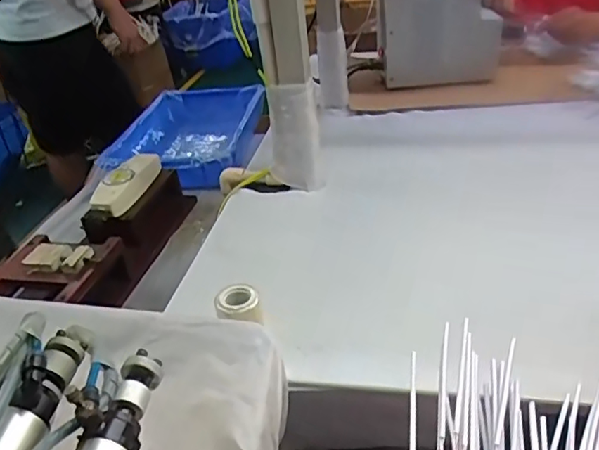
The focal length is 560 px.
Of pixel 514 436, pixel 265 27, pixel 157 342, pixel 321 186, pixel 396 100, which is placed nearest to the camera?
pixel 514 436

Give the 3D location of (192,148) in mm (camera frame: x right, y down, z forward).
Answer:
(-251, -179, 1316)

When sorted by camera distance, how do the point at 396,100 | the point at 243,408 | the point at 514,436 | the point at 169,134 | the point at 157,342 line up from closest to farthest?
the point at 514,436 < the point at 243,408 < the point at 157,342 < the point at 396,100 < the point at 169,134

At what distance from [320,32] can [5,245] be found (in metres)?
1.675

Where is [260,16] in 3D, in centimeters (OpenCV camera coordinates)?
(-5.4, -28.6, 76.8)

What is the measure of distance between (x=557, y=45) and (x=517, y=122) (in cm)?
42.1

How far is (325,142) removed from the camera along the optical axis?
937 mm

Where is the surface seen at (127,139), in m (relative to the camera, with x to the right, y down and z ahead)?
(-0.392, -0.195, 1.276)

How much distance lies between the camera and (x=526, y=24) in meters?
1.295

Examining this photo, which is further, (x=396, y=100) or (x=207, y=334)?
(x=396, y=100)

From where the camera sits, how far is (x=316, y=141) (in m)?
0.857

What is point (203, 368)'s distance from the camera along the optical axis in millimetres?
519

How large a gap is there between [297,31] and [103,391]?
1.802 ft

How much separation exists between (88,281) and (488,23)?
1.010 m

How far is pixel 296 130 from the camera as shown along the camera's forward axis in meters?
0.841

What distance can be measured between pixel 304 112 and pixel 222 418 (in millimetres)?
486

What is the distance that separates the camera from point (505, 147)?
0.998 metres

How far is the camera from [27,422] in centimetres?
34.3

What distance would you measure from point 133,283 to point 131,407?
57.8cm

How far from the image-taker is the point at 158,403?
50.8 cm

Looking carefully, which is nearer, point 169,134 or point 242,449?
point 242,449

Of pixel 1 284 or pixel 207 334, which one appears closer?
pixel 207 334

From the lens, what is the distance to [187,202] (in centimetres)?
110.3
